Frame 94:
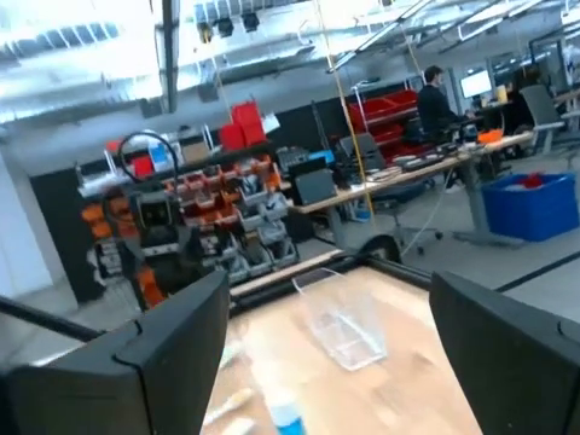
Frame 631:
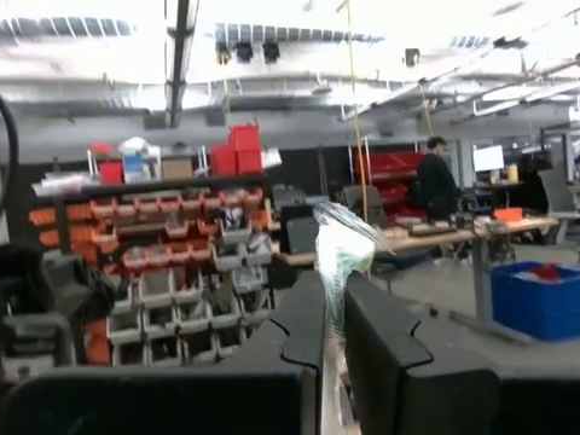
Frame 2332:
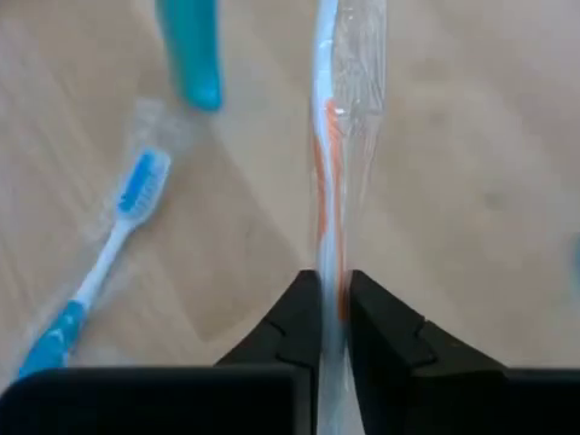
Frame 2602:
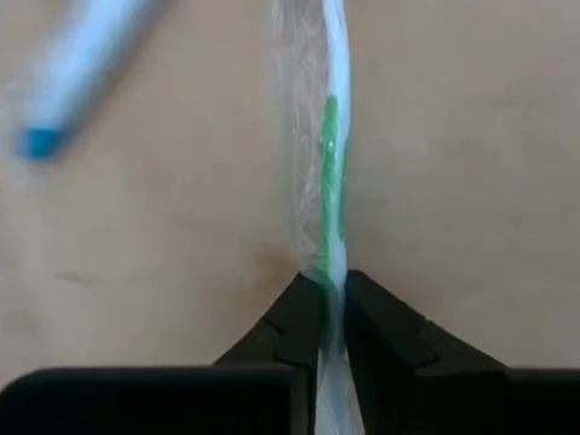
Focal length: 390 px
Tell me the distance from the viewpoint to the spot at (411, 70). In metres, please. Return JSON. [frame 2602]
{"result_m": 0.09}
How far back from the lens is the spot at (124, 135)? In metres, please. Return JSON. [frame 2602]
{"result_m": 0.09}
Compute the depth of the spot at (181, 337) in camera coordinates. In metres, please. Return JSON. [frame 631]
{"result_m": 1.90}
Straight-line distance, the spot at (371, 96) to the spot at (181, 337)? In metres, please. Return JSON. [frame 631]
{"result_m": 4.12}
